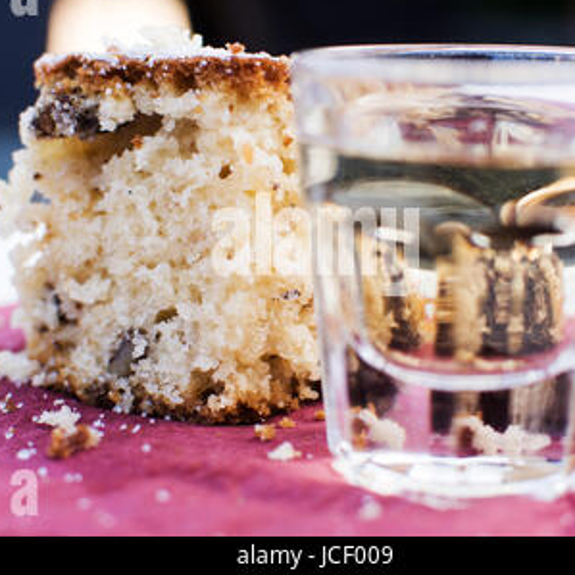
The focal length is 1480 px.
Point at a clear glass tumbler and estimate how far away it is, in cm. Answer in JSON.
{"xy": [474, 256], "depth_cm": 20.3}
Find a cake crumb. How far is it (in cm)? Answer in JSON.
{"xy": [72, 441], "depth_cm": 21.3}
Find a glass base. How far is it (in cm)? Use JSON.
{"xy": [466, 475], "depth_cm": 20.0}
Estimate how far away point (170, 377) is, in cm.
23.6
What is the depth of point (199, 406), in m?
0.23
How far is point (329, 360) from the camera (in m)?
0.21
